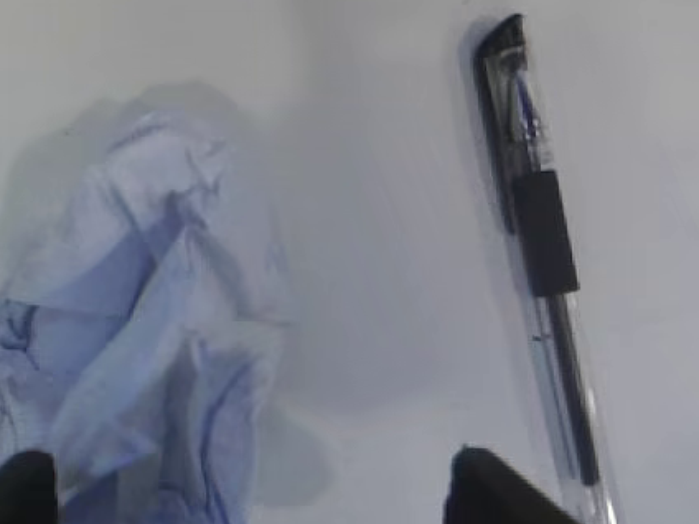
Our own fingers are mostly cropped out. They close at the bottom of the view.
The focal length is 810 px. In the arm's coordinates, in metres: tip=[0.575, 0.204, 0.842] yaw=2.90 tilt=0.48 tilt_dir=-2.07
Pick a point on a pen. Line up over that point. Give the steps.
Pen: at (518, 139)
Going straight down, the gripper lands at: (227, 479)
Error right in the image ≈ 0.074 m
Error up in the image ≈ 0.077 m
Image right, in the arm's axes = (cos(yaw), sin(yaw)) = (cos(2.90), sin(2.90)) = (-0.971, 0.239)
Image up, in the arm's axes = (-sin(yaw), cos(yaw)) = (-0.239, -0.971)
Move = error right × image right + error up × image up = 0.074 × (-0.971, 0.239) + 0.077 × (-0.239, -0.971) = (-0.090, -0.057) m
New position = tip + move = (0.575, 0.204) + (-0.090, -0.057) = (0.485, 0.147) m
Length of the move = √((-0.090)² + (-0.057)²) = 0.107 m
Lined up before the move (within 0.02 m)? 0.107 ≥ 0.02, so no
